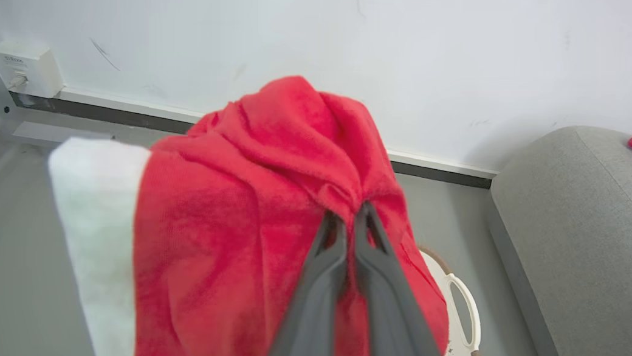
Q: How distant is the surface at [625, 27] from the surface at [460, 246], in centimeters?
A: 56.2cm.
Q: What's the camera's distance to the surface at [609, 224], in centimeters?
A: 41.1cm.
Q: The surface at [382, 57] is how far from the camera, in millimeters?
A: 592mm.
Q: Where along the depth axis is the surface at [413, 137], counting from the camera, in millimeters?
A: 737mm.
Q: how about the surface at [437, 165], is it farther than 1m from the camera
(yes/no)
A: No.
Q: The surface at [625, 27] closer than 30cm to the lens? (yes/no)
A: No.
